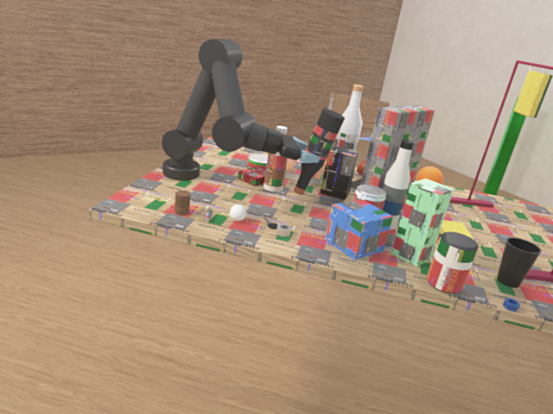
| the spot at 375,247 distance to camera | 0.98 meters. |
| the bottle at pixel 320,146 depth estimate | 1.08 meters. |
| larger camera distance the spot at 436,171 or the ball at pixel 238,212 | The spot at 436,171. |
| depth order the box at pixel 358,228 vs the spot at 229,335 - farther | The spot at 229,335. |
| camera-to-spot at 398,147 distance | 1.12 meters. |
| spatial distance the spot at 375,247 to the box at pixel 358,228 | 0.09 meters. |
